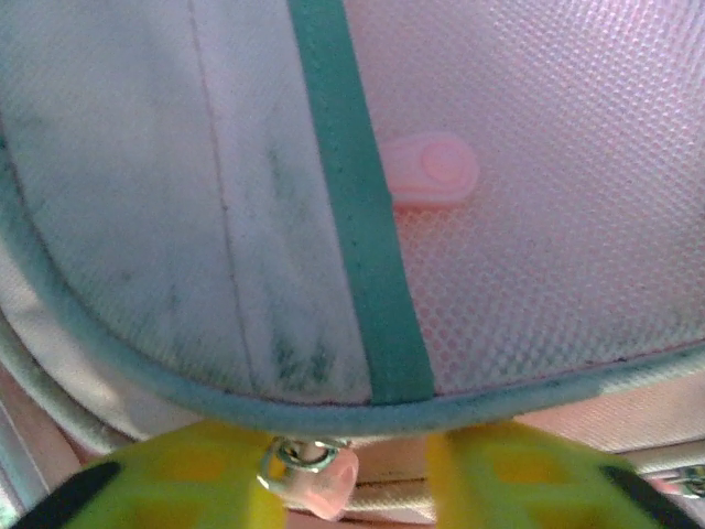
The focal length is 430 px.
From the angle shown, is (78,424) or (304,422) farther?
(78,424)

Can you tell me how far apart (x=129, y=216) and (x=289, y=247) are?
0.028m

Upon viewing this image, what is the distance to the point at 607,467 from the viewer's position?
62mm

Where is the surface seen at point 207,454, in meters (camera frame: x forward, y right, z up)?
(0.069, -0.023, -0.031)

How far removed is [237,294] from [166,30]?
0.165 ft

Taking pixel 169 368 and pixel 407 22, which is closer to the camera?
pixel 169 368

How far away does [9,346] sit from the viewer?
0.083 meters

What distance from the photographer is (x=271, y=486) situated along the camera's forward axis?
0.064m

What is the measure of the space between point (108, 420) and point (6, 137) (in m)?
0.054

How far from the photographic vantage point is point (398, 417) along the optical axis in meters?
0.064

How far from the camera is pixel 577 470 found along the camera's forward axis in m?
0.062

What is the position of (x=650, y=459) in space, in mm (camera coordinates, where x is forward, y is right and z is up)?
(103, 72, -47)

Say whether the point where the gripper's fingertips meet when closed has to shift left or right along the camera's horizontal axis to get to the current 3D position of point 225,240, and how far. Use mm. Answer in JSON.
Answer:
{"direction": "left", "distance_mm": 21}

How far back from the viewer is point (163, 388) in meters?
0.063

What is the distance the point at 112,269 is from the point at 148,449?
2.9 centimetres

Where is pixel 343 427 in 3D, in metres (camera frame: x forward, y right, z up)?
(0.063, -0.001, -0.024)

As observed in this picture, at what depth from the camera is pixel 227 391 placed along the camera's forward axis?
0.065 m

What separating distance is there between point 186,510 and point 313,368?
26mm

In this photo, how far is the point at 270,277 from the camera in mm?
67

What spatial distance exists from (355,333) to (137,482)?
37mm

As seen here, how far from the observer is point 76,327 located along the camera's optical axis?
67 millimetres

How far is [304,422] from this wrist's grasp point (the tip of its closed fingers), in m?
0.034

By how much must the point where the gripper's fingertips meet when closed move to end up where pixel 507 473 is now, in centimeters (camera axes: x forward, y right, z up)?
(-2.8, 2.3, 0.2)
